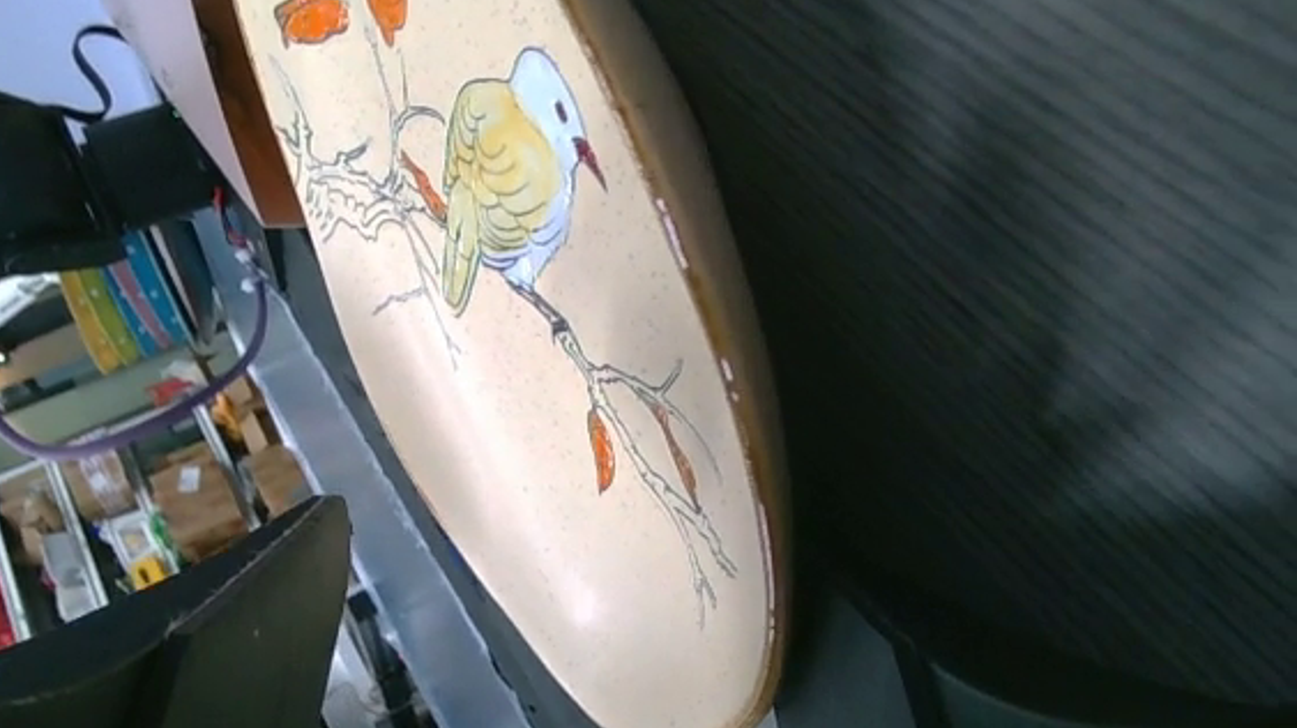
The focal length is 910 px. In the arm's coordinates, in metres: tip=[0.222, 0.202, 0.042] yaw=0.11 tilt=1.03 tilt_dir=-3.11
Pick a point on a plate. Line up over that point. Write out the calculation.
Plate: at (517, 243)
Going straight down, the gripper lands at: (642, 467)
Error right in the picture ≈ -0.046 m
Error up in the picture ≈ 0.017 m
Picture right, in the arm's axes = (cos(yaw), sin(yaw)) = (cos(0.11), sin(0.11)) = (0.994, 0.110)
Picture up, in the arm's axes = (-sin(yaw), cos(yaw)) = (-0.110, 0.994)
Move = error right × picture right + error up × picture up = -0.046 × (0.994, 0.110) + 0.017 × (-0.110, 0.994) = (-0.048, 0.012) m
Goal = tip + move = (0.222, 0.202) + (-0.048, 0.012) = (0.174, 0.214) m
Distance to move = √((-0.048)² + 0.012²) = 0.049 m
Lined up before the move (within 0.02 m)? 0.049 ≥ 0.02, so no
